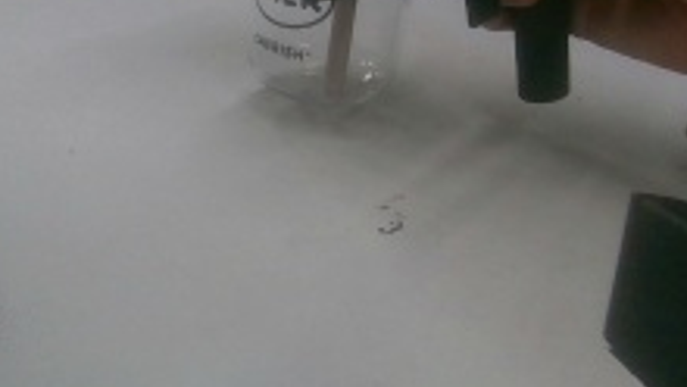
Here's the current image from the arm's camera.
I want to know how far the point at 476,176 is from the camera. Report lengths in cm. 31 centimeters.
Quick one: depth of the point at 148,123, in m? 0.29 meters.
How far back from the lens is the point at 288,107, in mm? 329 millimeters.
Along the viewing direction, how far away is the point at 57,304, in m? 0.19 meters.
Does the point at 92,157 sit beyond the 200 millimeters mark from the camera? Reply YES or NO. YES.
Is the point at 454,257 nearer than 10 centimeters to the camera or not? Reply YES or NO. NO.
